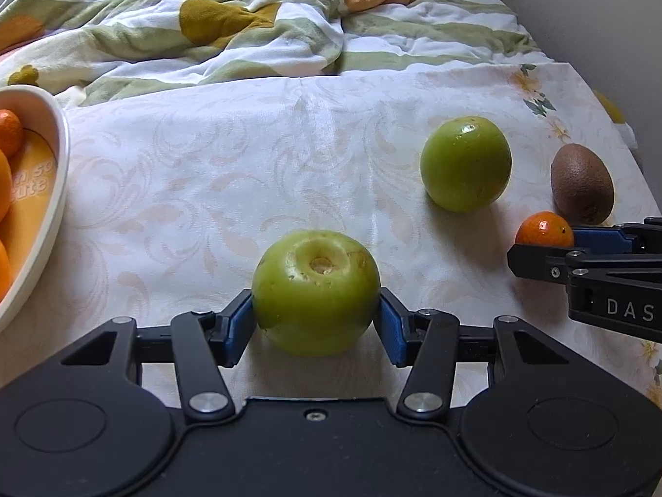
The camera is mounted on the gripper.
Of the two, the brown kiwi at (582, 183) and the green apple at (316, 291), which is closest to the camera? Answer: green apple
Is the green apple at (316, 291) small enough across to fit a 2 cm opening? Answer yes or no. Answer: No
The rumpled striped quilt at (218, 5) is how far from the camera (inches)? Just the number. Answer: 19.9
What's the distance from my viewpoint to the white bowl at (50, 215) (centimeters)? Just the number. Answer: 13.6
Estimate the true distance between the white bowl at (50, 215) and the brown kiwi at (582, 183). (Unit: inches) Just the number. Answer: 11.5
